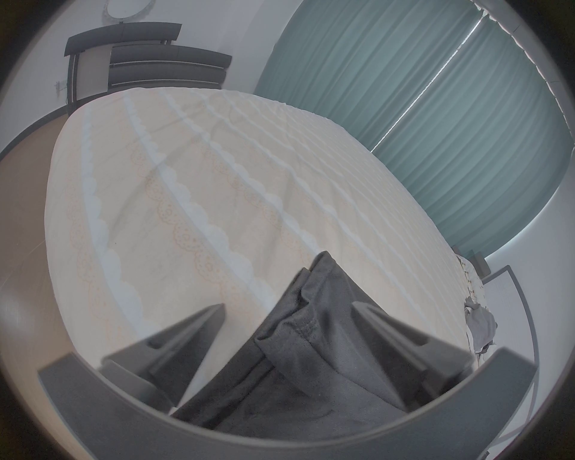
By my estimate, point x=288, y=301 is 5 inches from the camera.
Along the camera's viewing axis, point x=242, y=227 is 5 inches out.
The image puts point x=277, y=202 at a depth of 7 inches.
